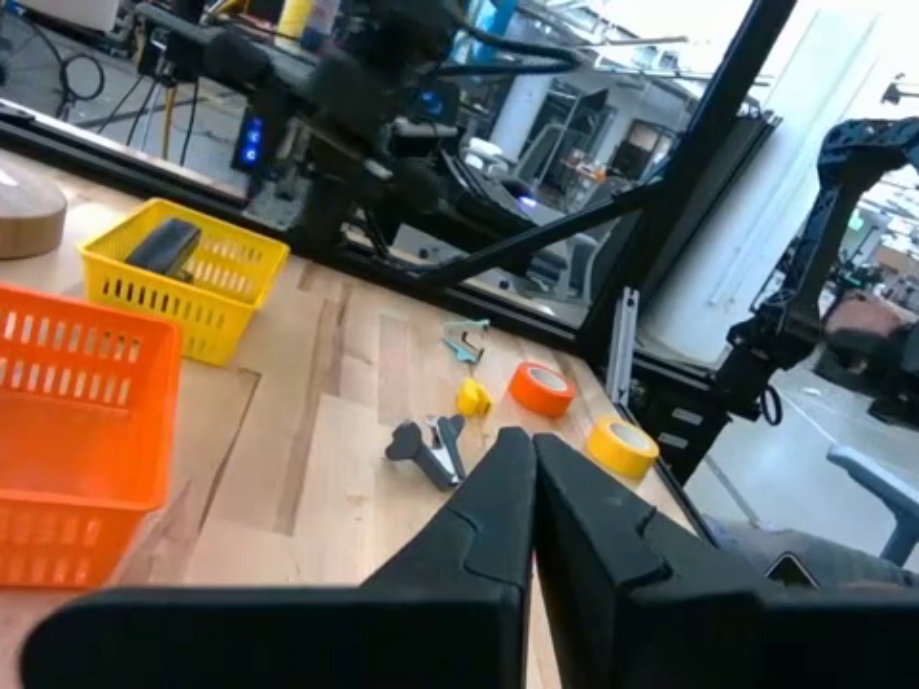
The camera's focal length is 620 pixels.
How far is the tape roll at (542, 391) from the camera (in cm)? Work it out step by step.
Actual size: about 6.3 cm
Edge pixels: (513, 376), (570, 405)
Apparent size = sqrt((570 - 513)^2 + (405 - 376)^2) = 64 px
Distance = focal length * actual size / apparent size = 620 * 6.3 / 64 = 61.0 cm
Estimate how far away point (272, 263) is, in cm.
53.6
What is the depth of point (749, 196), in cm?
345.6
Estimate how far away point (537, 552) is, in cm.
9.3
